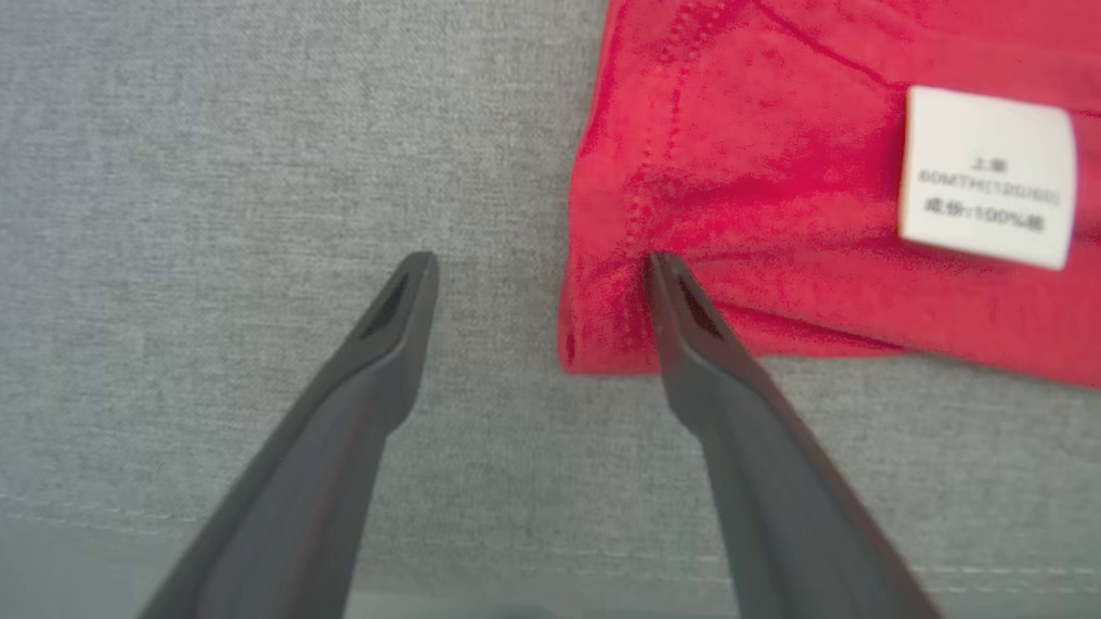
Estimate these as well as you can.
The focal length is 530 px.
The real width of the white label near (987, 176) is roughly 3 cm.
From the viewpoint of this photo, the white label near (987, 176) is 9 cm away.
